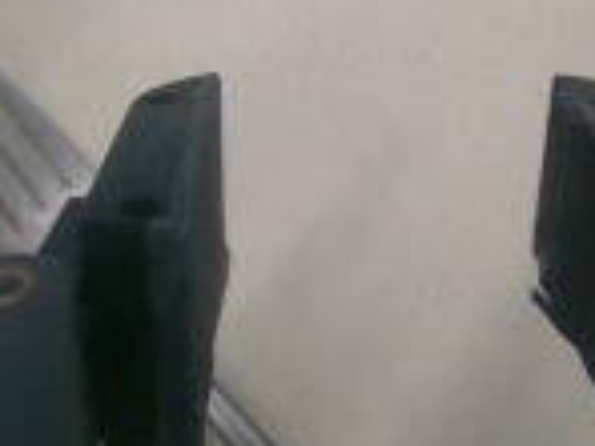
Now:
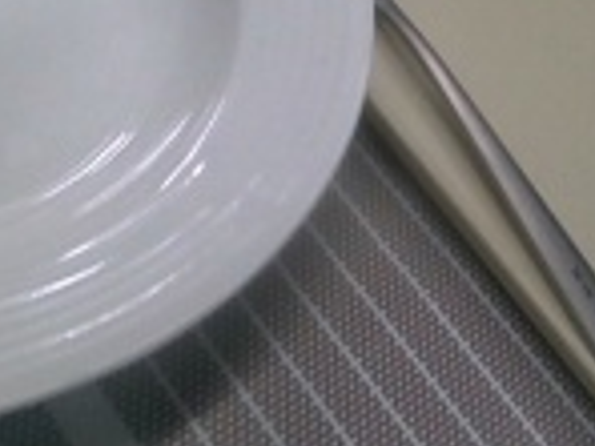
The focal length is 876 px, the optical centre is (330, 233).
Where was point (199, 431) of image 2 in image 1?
out of view
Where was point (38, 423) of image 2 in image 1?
out of view
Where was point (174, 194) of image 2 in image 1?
out of view
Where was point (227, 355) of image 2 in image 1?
out of view
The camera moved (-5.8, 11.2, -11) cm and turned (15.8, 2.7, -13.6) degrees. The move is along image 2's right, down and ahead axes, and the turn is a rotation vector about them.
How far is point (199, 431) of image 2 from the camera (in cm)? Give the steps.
In image 1: out of view, so can't triangulate
Depth by eye ≈ 18.9 cm
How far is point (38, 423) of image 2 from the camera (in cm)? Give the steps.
In image 1: out of view, so can't triangulate
Depth by eye ≈ 18.2 cm
